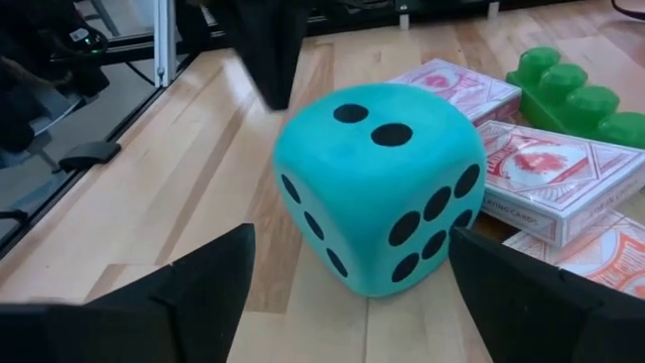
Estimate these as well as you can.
**Question:** Who is nearer to the camera, the die at column 378, row 187 or the spot at column 87, row 98?
**Answer:** The die at column 378, row 187

**Question:** Depth of the spot at column 389, row 62 from the viewer?
**Answer:** About 14 inches

**Question:** Estimate how far the spot at column 568, row 185 lies from the die at column 378, row 187 in the physical scene.
**Answer:** About 4 inches

**Question:** Depth reading at the spot at column 79, row 83?
**Answer:** About 50 inches

**Question:** So which is further, the spot at column 122, row 308 or the spot at column 568, row 185?
**Answer:** The spot at column 568, row 185

**Question:** How far does the spot at column 541, row 55 lie from the point of view of this shot?
**Answer:** About 10 inches

**Question:** Tell me the distance from the viewpoint to the spot at column 98, row 263.
**Answer:** About 9 inches

**Question:** Now find how far the spot at column 87, row 98 is from the spot at column 98, row 263.
**Answer:** About 59 inches

